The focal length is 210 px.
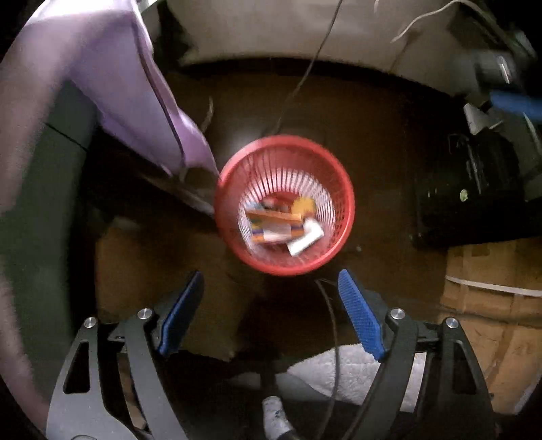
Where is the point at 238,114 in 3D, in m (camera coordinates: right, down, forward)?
(-0.142, -0.438, 0.810)

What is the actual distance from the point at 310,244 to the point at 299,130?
1.884ft

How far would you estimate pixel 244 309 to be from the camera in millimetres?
679

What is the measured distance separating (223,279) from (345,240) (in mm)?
527

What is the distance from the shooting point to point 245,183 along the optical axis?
38.4 cm

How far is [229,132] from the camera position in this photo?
796mm

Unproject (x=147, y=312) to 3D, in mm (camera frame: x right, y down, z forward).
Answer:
(-51, 39, 68)

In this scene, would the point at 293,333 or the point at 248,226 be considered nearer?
the point at 248,226

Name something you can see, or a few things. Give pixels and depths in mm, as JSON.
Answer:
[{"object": "white rug", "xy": [346, 372], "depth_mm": 178}, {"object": "dark brown floor", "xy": [373, 142], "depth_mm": 764}]

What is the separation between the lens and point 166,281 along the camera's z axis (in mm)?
704

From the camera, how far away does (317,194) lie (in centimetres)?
40.4

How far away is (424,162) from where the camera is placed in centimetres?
74.0

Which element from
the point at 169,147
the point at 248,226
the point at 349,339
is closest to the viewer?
the point at 169,147

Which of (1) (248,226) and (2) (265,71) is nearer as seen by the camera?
(1) (248,226)

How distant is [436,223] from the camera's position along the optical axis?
2.108ft

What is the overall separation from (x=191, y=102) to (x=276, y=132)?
17.31 inches

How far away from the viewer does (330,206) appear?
0.369m

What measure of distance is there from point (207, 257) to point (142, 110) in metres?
0.662
